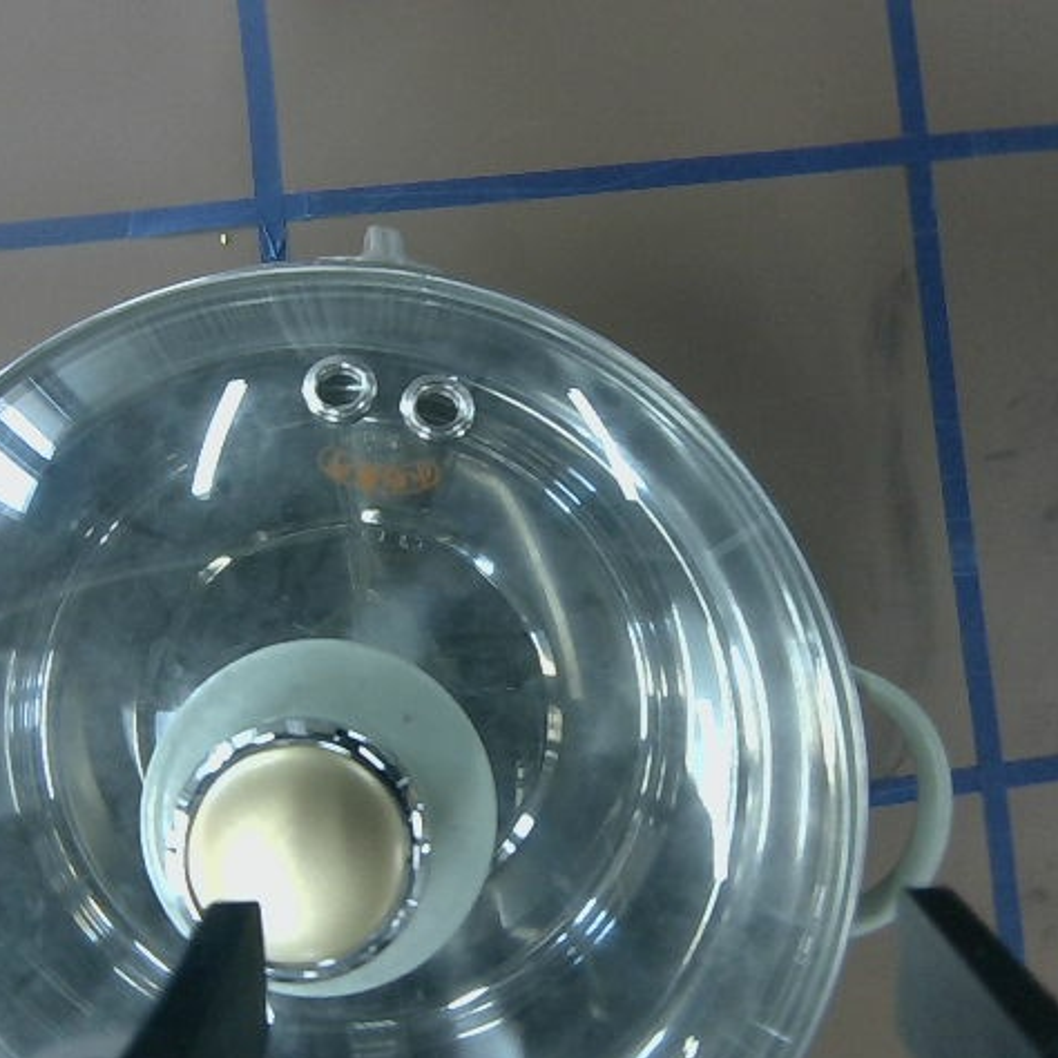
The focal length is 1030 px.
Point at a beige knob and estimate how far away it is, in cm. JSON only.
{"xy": [297, 849], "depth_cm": 17.6}
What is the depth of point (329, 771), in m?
0.178
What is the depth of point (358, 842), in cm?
17.8
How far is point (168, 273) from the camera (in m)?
0.370
